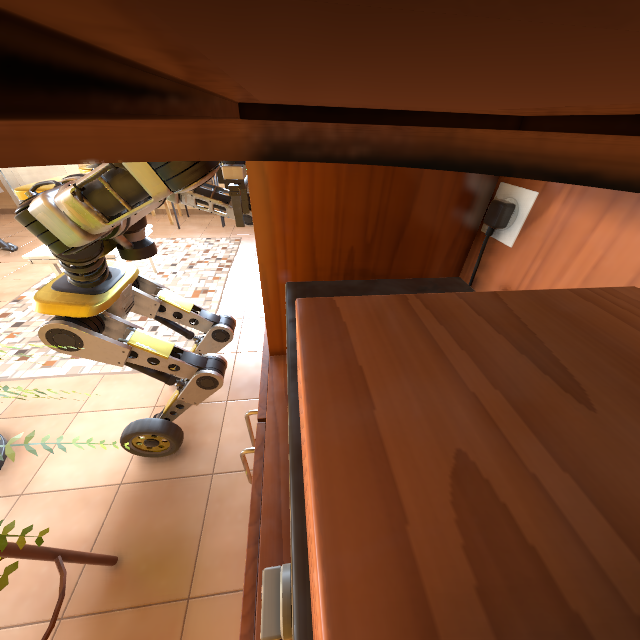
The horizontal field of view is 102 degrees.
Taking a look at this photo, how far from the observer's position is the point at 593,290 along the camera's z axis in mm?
204

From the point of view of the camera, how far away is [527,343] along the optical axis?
151mm

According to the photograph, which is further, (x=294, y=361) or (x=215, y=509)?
(x=215, y=509)

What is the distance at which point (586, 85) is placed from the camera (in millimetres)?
112

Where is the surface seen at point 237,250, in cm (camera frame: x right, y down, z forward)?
(-85.4, -71.9, 267.0)

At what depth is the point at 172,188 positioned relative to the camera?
370mm

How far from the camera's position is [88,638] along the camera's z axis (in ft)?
2.216

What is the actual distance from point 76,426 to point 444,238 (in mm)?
1577

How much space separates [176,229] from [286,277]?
324.8 cm

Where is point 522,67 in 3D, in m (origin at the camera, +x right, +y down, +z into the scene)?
(0.066, -0.082, 0.084)

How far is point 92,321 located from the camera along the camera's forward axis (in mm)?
722

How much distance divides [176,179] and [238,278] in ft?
6.333

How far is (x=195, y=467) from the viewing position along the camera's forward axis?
39.85 inches

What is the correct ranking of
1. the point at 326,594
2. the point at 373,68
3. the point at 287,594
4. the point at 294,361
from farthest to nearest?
the point at 294,361
the point at 287,594
the point at 373,68
the point at 326,594

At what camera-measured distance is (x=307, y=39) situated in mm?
64

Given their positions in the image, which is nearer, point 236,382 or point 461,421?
point 461,421

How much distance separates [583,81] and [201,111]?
21.2 centimetres

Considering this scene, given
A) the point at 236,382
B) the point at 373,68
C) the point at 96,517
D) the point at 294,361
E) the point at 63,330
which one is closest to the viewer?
the point at 373,68

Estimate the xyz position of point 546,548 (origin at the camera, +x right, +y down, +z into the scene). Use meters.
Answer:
(0.068, 0.068, 0.077)

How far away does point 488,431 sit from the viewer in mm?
106

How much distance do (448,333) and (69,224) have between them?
572 mm

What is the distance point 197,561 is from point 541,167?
1.158m

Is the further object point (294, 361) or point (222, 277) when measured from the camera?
point (222, 277)
